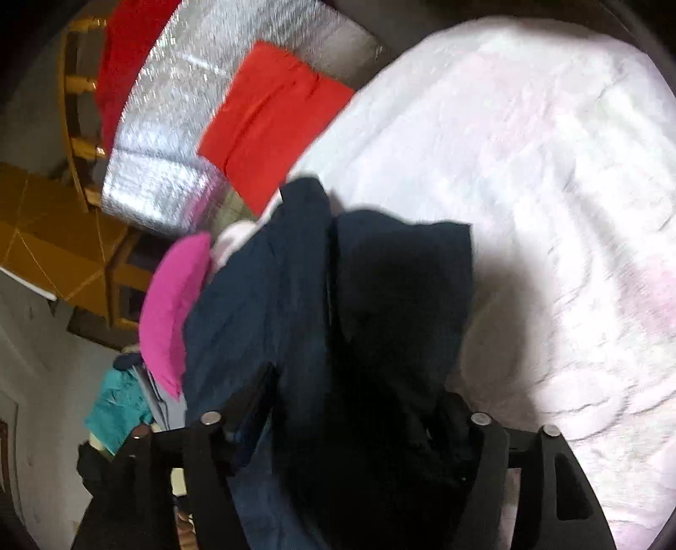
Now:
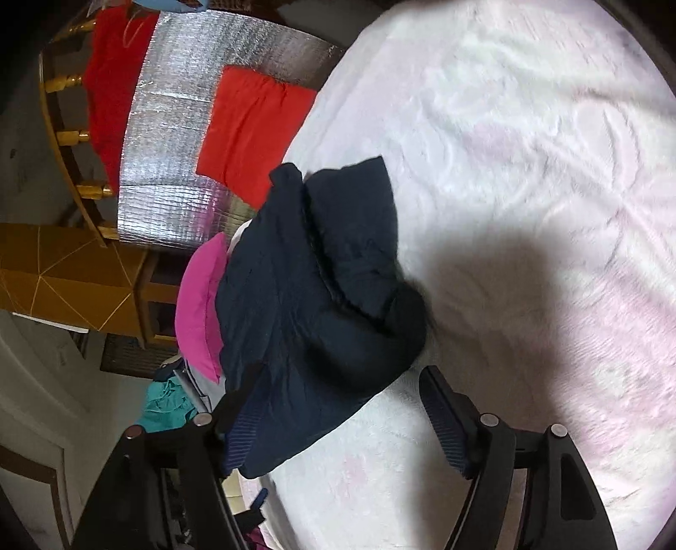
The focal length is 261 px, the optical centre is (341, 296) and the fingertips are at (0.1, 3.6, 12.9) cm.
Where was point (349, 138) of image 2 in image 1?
[411, 164]
